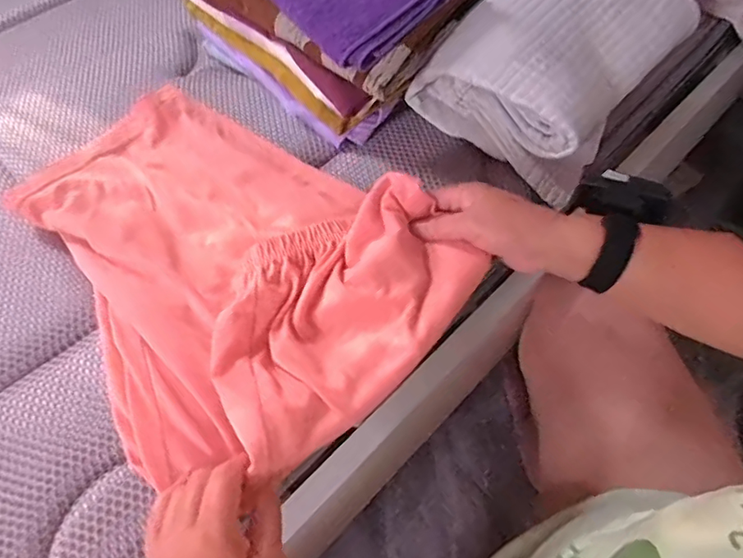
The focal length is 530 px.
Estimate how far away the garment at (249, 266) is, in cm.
43.3
